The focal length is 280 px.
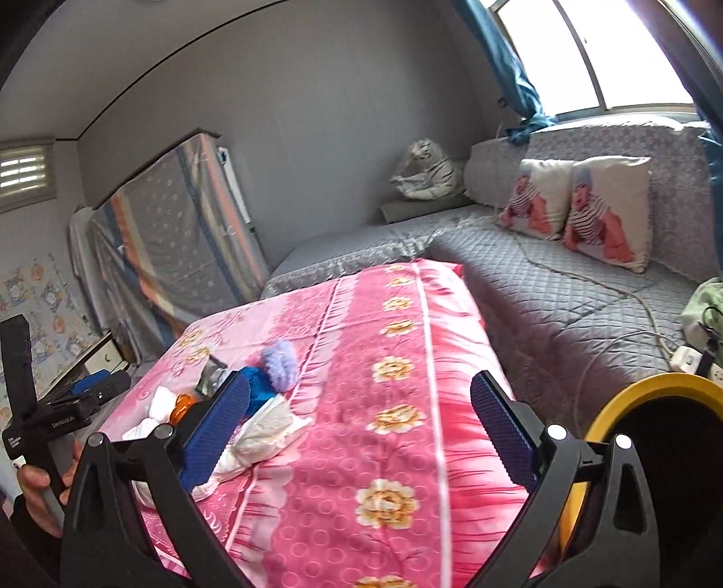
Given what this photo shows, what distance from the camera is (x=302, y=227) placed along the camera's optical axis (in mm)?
2350

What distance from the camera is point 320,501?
0.599ft

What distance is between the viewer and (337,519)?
0.535 feet

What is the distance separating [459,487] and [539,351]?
0.47 meters

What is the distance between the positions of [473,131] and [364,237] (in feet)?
4.97

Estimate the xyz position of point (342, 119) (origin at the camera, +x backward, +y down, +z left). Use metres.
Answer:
(-2.024, -1.478, 0.157)

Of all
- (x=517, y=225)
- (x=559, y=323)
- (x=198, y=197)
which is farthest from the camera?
(x=198, y=197)

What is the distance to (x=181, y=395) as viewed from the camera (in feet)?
1.09

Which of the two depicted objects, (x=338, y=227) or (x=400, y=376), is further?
(x=338, y=227)

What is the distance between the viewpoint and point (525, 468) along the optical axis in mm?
58

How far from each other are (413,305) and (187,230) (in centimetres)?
199.5

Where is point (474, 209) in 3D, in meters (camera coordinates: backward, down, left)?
(-1.757, -0.585, -0.787)

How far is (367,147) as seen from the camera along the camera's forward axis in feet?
6.96

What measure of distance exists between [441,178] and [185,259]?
210.2cm

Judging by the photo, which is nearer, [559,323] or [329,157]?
[559,323]

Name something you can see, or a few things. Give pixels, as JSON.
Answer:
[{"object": "baby pillows", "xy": [610, 208]}, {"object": "yellow bin", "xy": [651, 394]}]

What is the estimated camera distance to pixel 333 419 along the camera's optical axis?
0.28 metres

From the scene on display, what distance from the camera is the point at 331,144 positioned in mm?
2101
